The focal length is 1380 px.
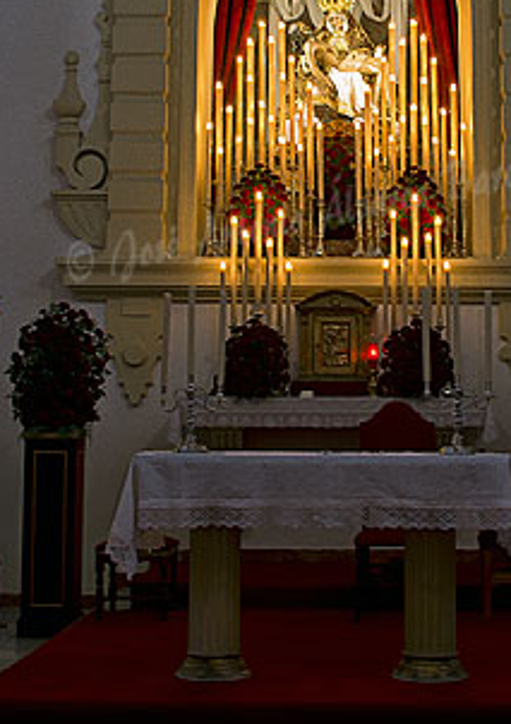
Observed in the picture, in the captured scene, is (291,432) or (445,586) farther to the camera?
(291,432)

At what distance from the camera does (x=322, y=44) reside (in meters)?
11.2

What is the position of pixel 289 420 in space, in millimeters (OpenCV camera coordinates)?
(218, 371, 8974)

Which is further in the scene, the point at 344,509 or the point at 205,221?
the point at 205,221

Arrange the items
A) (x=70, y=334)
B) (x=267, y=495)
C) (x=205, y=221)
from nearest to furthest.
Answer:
(x=267, y=495) < (x=70, y=334) < (x=205, y=221)

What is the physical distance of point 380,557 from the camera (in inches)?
331

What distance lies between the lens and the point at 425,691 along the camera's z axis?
588 cm

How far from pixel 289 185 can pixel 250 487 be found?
15.8ft

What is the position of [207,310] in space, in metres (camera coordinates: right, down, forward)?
(-0.34, -0.37, 9.81)

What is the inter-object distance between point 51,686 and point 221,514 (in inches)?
40.2

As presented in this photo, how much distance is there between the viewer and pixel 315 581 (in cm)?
873

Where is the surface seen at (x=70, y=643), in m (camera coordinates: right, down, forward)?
(-0.92, 1.41, 7.26)

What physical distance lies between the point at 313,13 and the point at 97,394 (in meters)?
5.15

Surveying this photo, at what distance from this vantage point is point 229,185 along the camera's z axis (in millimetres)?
10373

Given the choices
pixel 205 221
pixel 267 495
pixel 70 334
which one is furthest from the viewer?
pixel 205 221

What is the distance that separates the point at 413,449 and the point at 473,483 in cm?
101

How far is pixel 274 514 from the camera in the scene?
19.5 ft

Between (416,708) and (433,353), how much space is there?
3692mm

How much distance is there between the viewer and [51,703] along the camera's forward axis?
5753 mm

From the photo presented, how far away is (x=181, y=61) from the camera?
10.1 m

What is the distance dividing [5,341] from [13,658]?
2887 mm

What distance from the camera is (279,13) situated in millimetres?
12279

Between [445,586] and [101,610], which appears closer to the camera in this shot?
[445,586]
